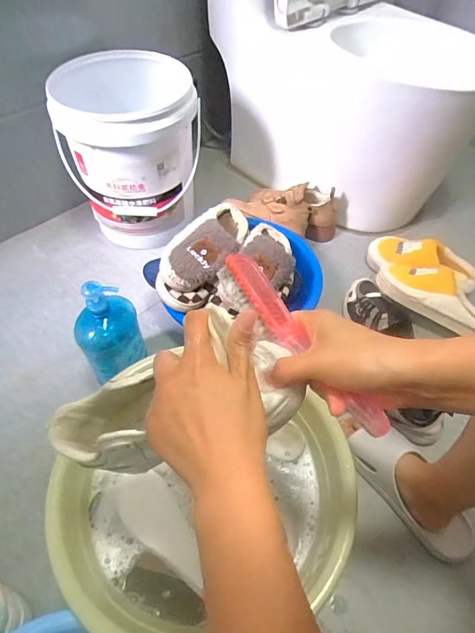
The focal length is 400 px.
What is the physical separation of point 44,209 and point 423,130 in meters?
0.898

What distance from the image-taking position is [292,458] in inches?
24.46

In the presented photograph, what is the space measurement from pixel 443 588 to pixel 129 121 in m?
0.946

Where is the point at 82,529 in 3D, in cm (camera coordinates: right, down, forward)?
(-21.2, 29.1, 54.3)

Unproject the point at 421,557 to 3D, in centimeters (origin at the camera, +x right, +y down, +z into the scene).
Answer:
(28.6, 37.4, 61.7)

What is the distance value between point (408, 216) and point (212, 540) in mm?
985

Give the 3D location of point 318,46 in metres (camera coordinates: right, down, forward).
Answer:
(0.190, -0.633, 0.934)

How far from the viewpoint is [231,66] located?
99.2 cm

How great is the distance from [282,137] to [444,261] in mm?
562

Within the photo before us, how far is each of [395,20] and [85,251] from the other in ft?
2.995

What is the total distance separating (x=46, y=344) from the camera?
838 millimetres

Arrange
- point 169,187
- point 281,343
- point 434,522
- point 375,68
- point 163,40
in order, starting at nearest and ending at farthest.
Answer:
point 281,343, point 434,522, point 169,187, point 375,68, point 163,40

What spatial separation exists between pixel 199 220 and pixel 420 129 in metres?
0.472

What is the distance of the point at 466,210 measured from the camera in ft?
3.554

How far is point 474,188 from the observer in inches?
44.16

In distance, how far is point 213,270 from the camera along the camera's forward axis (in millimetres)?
750

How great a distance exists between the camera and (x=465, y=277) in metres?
0.909

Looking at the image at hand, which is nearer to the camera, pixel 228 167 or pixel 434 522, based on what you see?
pixel 434 522

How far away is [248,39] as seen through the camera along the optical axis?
918 mm

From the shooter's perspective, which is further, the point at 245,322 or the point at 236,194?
the point at 236,194

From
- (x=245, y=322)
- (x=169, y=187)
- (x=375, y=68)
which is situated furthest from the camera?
(x=375, y=68)

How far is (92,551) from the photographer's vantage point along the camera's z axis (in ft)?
1.735

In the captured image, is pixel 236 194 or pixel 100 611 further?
pixel 236 194
